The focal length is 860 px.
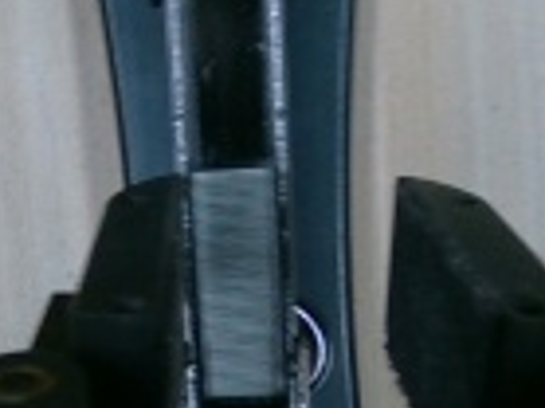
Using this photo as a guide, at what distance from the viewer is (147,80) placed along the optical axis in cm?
14.6

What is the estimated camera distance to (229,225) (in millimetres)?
102

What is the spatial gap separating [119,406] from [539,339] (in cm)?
3.7

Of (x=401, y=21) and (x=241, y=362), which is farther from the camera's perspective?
(x=401, y=21)

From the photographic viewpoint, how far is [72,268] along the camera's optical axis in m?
0.166

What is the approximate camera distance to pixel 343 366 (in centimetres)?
15.3

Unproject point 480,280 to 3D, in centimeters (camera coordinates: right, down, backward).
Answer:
(1.9, 0.7, -8.1)

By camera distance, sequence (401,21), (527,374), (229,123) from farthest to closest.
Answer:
(401,21) > (229,123) > (527,374)

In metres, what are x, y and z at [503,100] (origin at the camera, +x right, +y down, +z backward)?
(0.044, -0.020, -0.165)

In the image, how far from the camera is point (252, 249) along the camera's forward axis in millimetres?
103

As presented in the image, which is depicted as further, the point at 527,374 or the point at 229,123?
the point at 229,123

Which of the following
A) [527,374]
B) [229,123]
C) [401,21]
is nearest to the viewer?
[527,374]

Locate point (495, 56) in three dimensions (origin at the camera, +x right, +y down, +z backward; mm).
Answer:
(42, -28, -164)

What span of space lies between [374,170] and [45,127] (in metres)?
0.064

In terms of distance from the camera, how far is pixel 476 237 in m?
0.089

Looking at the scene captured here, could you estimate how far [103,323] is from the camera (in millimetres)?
72

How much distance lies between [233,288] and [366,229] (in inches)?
2.48

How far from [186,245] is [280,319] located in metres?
0.018

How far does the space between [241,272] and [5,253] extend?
7.7cm

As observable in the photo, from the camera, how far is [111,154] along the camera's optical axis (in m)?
0.163

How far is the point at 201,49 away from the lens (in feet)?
0.329

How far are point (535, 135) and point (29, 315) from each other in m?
0.104
